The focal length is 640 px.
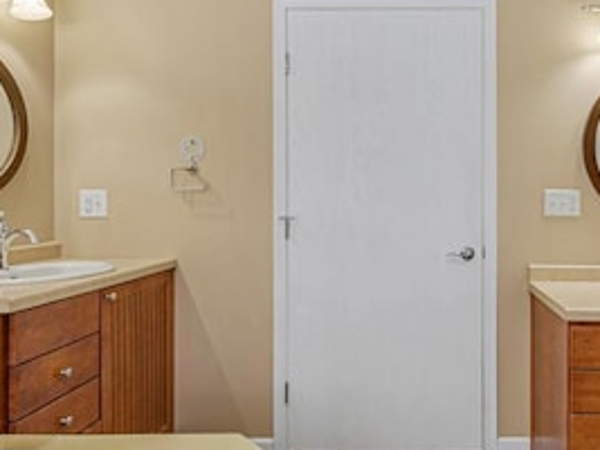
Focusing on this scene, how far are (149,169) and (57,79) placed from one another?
1.86 feet

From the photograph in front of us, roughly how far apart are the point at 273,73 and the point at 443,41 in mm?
763

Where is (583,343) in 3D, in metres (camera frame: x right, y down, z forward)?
(0.98, 0.40, 2.14)

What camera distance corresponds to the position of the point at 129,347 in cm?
247

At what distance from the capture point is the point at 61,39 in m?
2.91

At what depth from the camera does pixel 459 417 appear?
2.79 metres

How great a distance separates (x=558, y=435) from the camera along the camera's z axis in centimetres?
228

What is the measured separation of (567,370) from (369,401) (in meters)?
0.94

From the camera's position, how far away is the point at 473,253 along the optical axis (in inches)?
108

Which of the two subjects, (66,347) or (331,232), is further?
(331,232)

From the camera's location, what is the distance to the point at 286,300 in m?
2.86

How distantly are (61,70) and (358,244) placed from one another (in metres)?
1.52

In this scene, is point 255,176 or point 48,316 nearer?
point 48,316

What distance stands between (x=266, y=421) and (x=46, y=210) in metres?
1.33

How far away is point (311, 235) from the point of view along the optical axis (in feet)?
9.29

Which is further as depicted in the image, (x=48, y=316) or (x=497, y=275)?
(x=497, y=275)

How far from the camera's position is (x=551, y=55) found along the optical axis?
106 inches

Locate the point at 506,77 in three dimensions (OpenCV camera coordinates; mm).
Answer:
(910, -647, 2705)

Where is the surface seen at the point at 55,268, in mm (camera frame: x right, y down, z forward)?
(-907, 158, 2508)

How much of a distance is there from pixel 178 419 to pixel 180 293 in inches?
21.9

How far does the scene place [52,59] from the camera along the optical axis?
2.90 m
